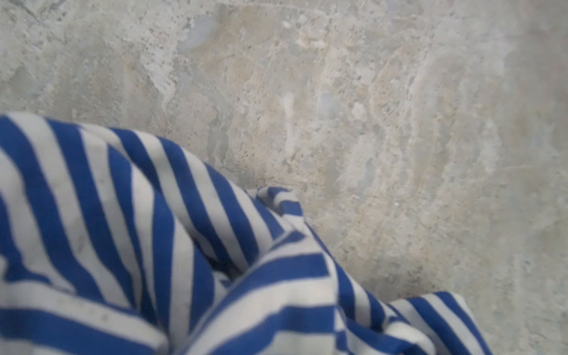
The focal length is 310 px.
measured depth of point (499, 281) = 0.139 m
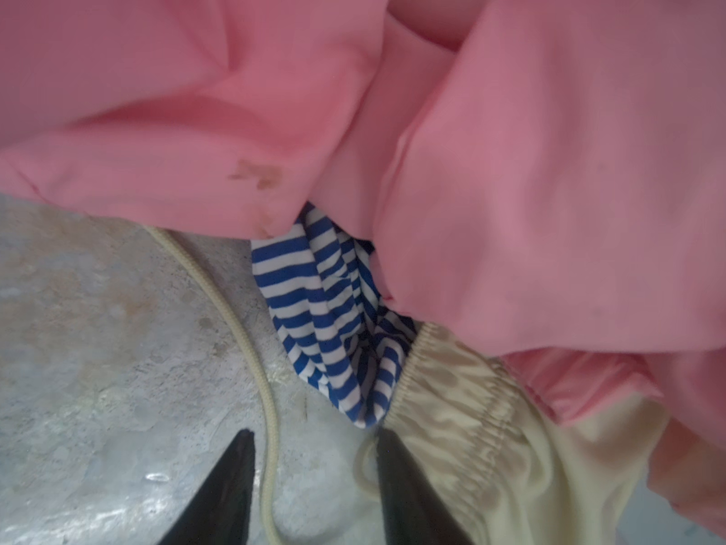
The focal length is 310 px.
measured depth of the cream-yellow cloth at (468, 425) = 0.131 m
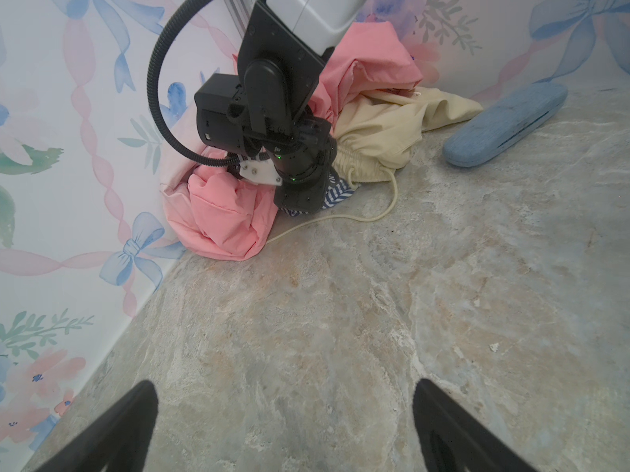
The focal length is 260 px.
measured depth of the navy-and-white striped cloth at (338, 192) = 0.443 m
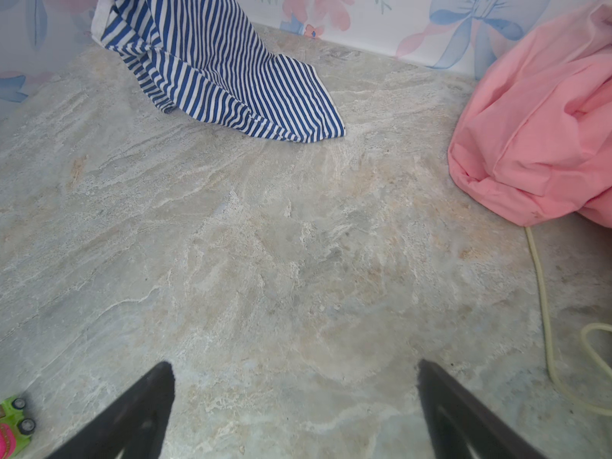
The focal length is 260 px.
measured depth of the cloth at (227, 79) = 0.369 m
